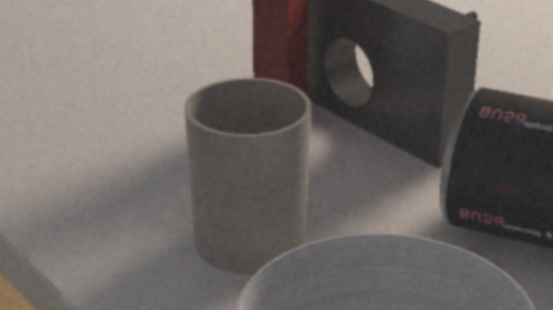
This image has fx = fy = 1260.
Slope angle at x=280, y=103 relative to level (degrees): 89°
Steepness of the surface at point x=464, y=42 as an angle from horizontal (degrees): 90°
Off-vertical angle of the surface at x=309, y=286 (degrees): 11°
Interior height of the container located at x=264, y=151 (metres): 0.073m
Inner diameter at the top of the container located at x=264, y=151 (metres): 0.058m
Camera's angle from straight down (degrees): 60°
